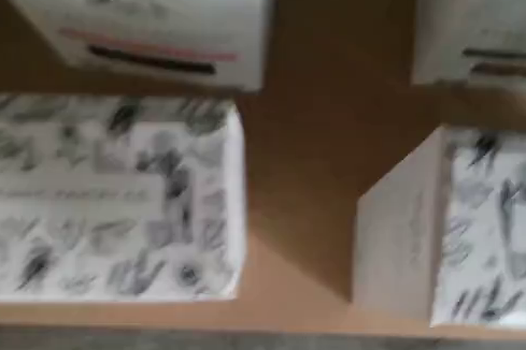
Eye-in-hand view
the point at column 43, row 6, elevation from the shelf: 9.6 centimeters.
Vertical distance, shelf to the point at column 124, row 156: 18.9 centimeters.
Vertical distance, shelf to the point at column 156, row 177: 18.8 centimeters.
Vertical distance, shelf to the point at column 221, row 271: 18.4 centimeters.
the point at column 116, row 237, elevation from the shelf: 18.6 centimeters.
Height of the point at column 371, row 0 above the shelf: 0.0 centimeters.
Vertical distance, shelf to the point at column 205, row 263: 18.5 centimeters.
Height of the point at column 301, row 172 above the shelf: 0.0 centimeters.
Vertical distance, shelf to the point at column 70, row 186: 18.7 centimeters.
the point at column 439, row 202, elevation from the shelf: 18.3 centimeters.
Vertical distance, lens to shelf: 38.8 centimeters.
